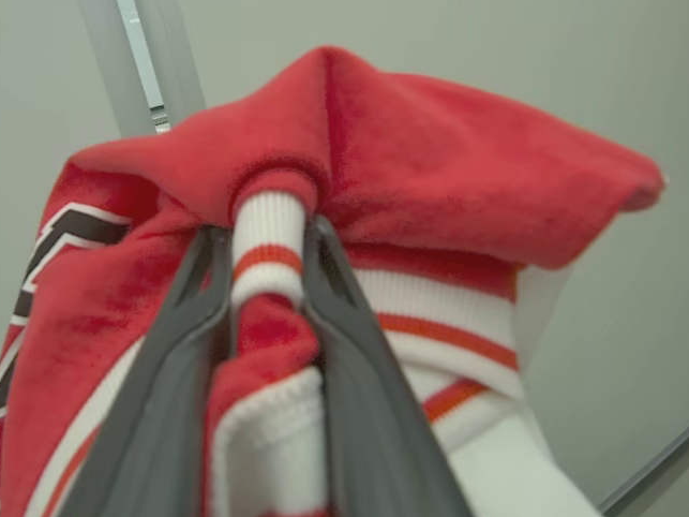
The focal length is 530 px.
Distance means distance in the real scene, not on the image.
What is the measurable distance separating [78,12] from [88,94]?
0.072m

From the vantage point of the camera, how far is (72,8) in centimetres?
39.4

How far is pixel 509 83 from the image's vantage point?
26.86 inches

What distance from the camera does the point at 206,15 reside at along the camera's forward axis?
0.460 m

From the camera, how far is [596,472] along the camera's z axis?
85.5 cm

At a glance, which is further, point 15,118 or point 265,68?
point 265,68

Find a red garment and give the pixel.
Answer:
[413, 157]

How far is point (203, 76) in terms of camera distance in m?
0.465

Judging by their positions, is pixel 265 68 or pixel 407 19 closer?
pixel 265 68

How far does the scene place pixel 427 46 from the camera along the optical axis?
602mm

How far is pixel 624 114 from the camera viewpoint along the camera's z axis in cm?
80.0

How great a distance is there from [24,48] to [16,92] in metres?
0.038

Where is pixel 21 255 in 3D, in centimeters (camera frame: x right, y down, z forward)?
(-26.7, 0.0, 39.6)

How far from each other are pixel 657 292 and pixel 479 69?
0.473m

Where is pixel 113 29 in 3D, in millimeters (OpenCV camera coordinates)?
(-201, -202, 415)

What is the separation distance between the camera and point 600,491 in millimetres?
868

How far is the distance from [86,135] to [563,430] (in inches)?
28.74
